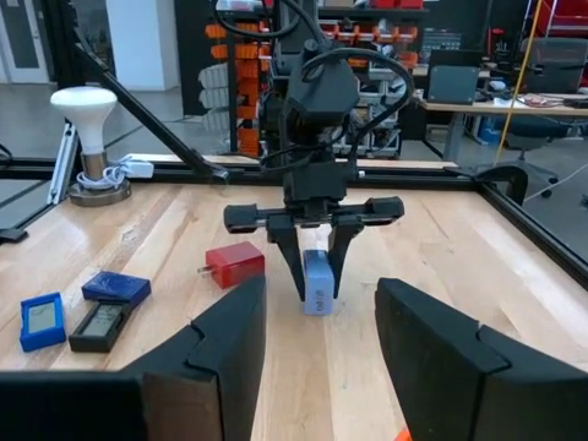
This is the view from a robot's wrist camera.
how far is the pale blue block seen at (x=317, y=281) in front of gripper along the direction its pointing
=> 24.7 cm
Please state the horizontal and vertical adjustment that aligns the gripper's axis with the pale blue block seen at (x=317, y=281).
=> 2.4 cm right and 13.3 cm down
